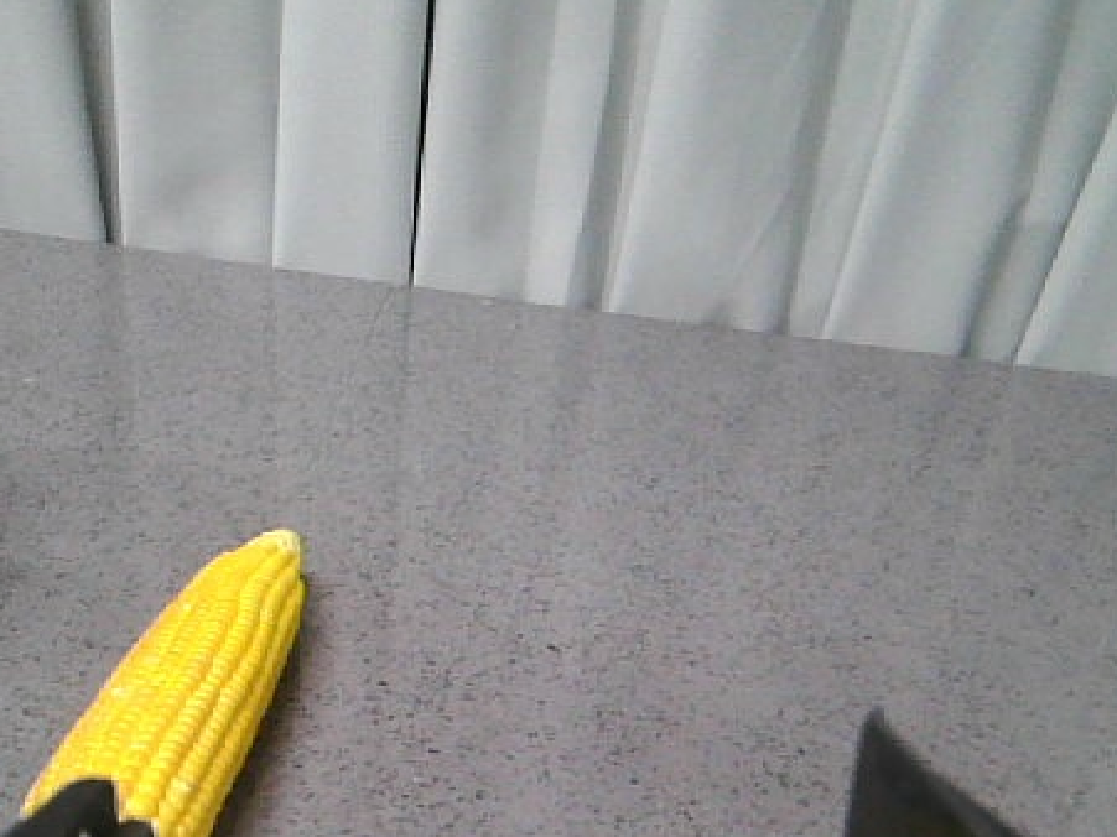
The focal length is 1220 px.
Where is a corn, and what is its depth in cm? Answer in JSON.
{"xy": [164, 734], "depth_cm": 35.7}
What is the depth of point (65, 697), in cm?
43.3
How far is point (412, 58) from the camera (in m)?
0.717
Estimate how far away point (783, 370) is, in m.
0.739
